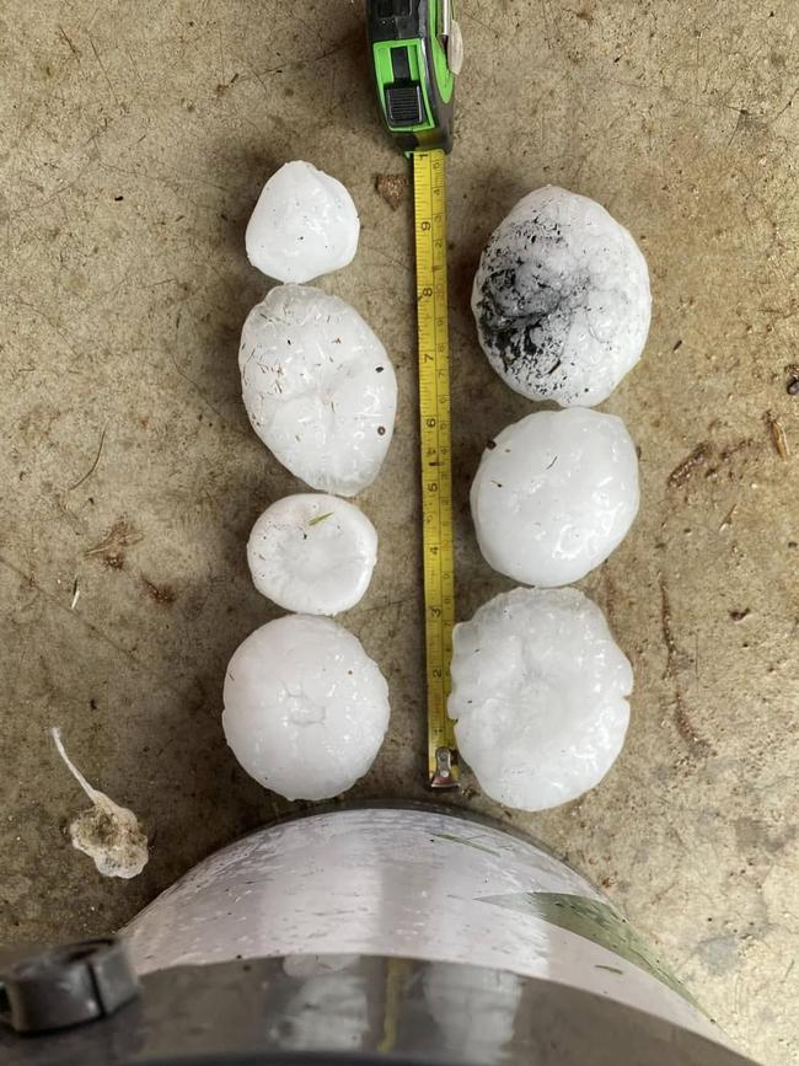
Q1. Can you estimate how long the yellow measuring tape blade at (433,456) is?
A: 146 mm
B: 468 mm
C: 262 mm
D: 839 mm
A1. C: 262 mm

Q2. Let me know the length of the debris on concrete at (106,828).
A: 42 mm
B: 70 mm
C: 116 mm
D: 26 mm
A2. B: 70 mm

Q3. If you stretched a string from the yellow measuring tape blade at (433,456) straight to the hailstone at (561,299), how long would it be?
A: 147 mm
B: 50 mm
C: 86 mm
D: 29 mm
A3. C: 86 mm

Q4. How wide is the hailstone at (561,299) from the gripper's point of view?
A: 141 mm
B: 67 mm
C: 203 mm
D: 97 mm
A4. B: 67 mm

